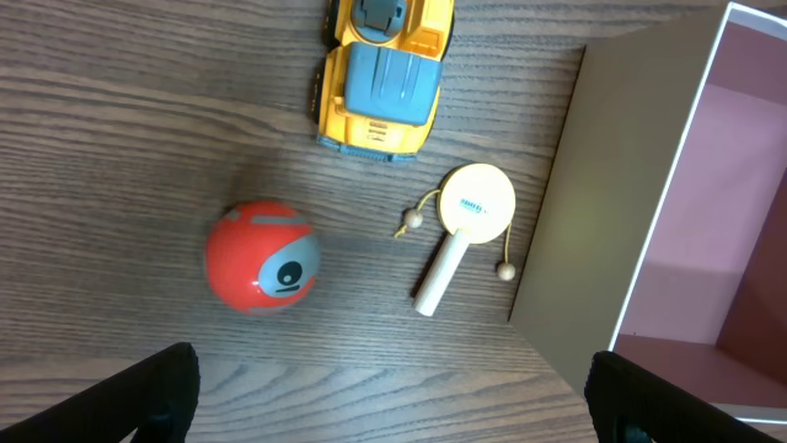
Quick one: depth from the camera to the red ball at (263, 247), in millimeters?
Its depth is about 186 mm.
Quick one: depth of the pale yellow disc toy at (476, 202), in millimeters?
Its depth is about 248 mm.
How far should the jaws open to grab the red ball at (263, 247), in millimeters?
53 mm or so.
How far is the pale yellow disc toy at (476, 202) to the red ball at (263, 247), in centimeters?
It comes to 13.0 cm.
